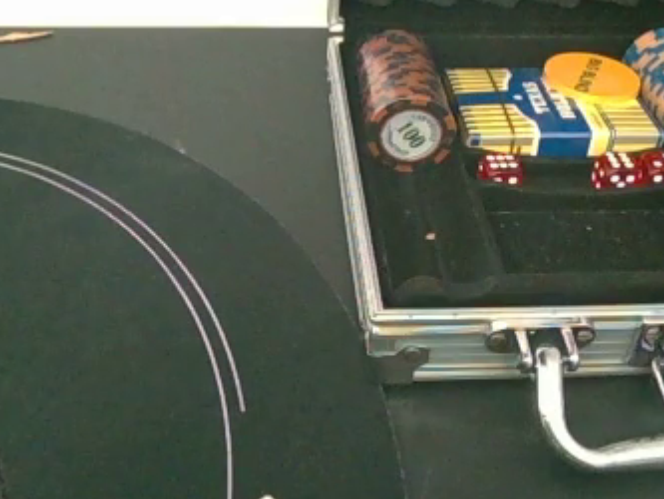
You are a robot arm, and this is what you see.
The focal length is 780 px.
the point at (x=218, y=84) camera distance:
42 cm.
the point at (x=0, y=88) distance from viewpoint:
41 cm.
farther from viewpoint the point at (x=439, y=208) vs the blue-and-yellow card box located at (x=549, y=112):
The blue-and-yellow card box located at (x=549, y=112).
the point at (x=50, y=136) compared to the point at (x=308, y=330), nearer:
The point at (x=308, y=330).
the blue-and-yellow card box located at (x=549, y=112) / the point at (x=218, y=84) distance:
18 cm.
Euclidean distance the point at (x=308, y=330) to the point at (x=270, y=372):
2 cm.
